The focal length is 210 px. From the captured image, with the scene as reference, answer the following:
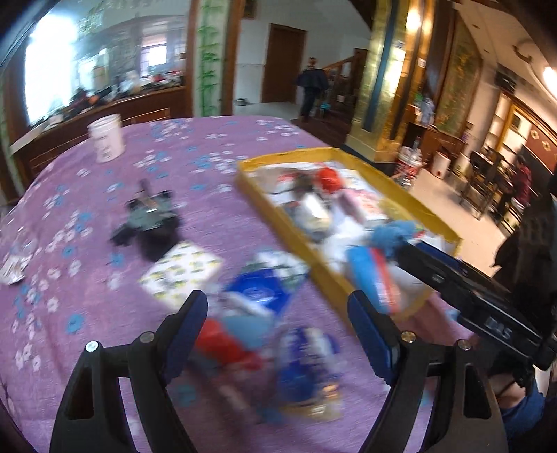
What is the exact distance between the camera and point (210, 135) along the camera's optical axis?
1.748 feet

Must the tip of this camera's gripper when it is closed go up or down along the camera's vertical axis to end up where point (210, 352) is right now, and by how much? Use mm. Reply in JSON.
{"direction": "down", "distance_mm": 53}

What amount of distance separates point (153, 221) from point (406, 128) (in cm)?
256.7

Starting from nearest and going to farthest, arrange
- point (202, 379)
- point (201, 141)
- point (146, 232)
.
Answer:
point (202, 379) → point (146, 232) → point (201, 141)

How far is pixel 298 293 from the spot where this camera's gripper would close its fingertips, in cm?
9.3

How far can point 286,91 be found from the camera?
4.280 metres

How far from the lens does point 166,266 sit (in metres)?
0.189

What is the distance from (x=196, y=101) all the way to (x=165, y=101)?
26.9 cm

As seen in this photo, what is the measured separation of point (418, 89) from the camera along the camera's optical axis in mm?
1545

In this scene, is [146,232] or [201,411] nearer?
[201,411]

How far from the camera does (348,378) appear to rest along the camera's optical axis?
154mm

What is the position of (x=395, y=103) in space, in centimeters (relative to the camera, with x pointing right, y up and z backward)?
(113.8, 126.6, -155.0)

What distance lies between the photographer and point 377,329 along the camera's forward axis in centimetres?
7.8

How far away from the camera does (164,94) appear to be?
85.4 cm

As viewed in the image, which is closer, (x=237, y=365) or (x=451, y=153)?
(x=237, y=365)

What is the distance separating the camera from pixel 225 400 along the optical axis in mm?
132

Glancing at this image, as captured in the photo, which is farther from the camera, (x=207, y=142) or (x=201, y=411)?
(x=207, y=142)

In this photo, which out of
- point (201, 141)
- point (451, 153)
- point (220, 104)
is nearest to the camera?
point (201, 141)

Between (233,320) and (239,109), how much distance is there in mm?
4359

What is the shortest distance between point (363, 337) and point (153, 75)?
1.413 meters

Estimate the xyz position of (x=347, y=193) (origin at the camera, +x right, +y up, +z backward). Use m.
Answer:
(0.109, 0.064, -0.316)

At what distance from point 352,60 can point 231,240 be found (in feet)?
12.353

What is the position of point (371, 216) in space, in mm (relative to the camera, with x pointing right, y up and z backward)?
(132, 25, -281)

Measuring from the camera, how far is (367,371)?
0.520 ft

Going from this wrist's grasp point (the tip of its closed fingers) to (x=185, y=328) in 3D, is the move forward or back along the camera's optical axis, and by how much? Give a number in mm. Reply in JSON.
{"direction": "back", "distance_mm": 46}

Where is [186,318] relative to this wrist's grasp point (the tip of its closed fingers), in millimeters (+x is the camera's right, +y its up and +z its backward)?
(-42, -4, 43)

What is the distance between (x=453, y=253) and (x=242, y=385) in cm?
31.9
